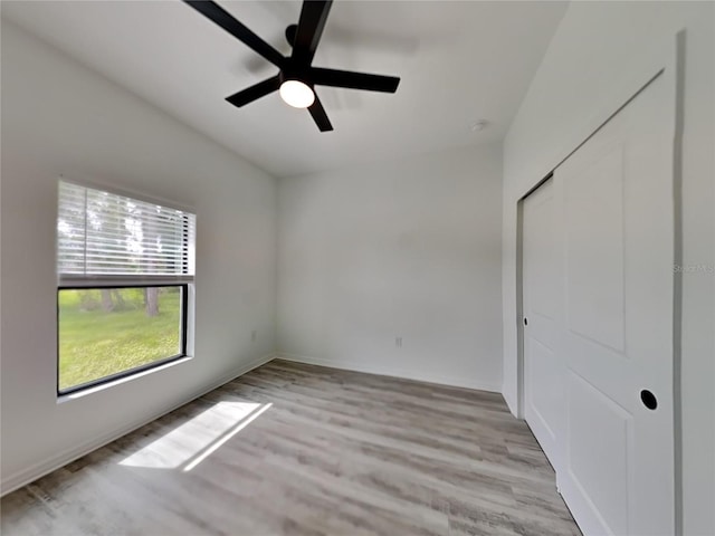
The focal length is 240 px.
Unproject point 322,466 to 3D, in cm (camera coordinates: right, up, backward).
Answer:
(-24, -133, -163)

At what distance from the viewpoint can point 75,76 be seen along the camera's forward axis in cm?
168

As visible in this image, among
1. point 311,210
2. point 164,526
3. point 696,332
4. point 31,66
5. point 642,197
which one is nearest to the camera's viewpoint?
point 696,332

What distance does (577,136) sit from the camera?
124 cm

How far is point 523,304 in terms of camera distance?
6.97 ft

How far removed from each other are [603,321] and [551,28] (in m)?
1.68

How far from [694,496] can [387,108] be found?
8.54 feet

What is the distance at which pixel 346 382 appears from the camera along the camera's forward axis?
2.86 meters

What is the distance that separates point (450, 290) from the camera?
9.32 feet

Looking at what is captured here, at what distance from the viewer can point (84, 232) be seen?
1718 millimetres

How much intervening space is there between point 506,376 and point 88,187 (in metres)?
3.89

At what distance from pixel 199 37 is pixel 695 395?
2.76 m

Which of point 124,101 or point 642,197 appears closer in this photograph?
point 642,197

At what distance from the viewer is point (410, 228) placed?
3025mm

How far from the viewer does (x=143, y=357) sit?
216cm

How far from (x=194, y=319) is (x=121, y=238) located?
97cm

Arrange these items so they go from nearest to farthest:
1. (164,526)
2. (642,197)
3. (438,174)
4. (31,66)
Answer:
1. (642,197)
2. (164,526)
3. (31,66)
4. (438,174)

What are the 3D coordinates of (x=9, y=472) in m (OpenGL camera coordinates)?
(-2.01, -1.18, -1.40)

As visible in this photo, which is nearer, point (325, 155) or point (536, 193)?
point (536, 193)

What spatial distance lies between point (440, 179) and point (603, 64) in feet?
6.09

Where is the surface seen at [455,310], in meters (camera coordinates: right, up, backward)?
(1.14, -0.50, -2.83)

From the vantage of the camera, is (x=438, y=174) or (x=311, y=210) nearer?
(x=438, y=174)

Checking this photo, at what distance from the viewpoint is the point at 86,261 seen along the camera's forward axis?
172 cm
